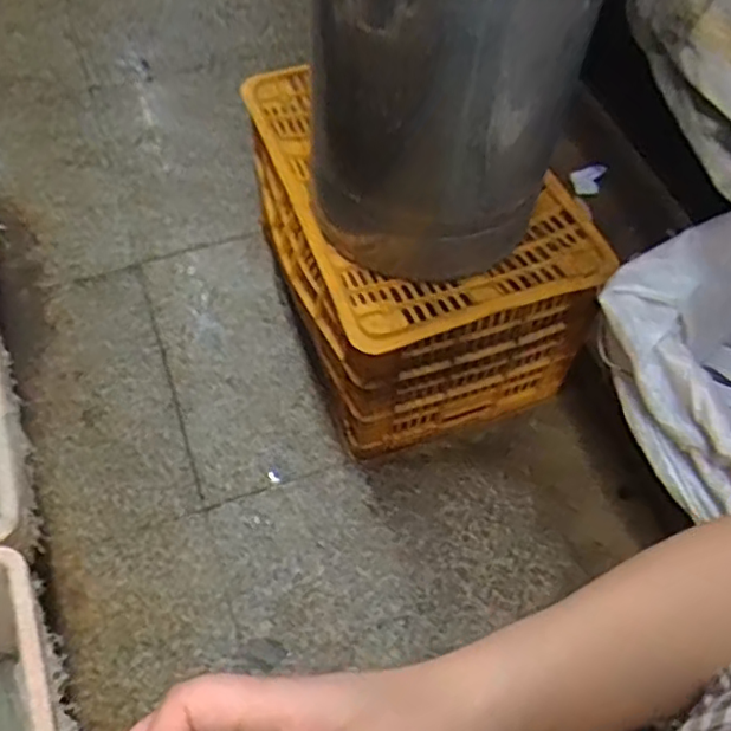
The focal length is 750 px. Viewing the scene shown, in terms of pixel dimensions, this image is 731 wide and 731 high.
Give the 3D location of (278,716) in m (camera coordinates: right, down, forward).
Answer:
(-0.031, 0.127, 0.269)

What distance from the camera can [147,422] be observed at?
149.6 centimetres

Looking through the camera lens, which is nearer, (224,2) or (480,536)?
(480,536)

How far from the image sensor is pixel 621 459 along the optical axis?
1505 millimetres

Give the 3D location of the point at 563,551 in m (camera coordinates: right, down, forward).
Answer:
(0.369, 0.347, 1.388)

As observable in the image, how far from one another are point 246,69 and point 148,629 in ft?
5.344

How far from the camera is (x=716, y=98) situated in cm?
88.4

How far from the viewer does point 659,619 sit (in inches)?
13.15

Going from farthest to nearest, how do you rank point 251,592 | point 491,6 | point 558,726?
point 251,592
point 491,6
point 558,726

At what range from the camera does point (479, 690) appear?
27.8cm

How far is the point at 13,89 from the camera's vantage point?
205.8cm

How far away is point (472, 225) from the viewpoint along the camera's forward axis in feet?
3.828

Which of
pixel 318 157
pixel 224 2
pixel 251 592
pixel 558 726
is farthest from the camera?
pixel 224 2

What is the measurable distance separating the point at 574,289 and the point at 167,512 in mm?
837

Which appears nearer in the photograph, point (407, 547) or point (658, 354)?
point (658, 354)

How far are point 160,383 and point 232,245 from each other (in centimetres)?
38.8

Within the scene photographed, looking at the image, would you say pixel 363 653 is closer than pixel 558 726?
No

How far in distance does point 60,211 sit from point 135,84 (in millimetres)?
544

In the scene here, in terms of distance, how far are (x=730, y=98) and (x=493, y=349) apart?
54.1 cm

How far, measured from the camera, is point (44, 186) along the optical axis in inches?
74.32

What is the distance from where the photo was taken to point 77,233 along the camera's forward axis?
1.790 meters

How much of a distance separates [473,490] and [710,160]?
2.482 ft

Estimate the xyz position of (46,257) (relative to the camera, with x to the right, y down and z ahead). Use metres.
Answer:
(-0.744, -0.253, 1.741)
